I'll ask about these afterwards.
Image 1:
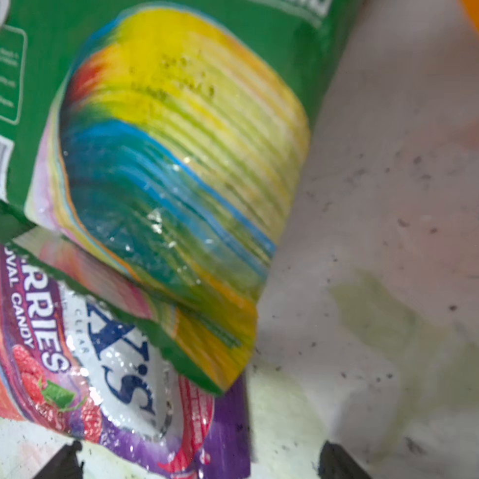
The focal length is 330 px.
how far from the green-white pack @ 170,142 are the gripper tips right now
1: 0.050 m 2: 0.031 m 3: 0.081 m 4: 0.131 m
3
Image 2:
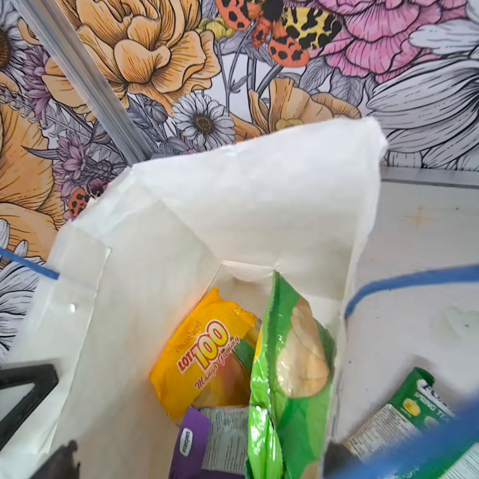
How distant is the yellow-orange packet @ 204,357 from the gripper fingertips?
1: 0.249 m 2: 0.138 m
1
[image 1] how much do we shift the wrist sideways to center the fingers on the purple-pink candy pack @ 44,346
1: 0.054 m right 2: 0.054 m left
2
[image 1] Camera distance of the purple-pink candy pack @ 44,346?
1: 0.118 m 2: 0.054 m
1
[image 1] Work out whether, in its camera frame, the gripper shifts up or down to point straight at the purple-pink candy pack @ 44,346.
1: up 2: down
1
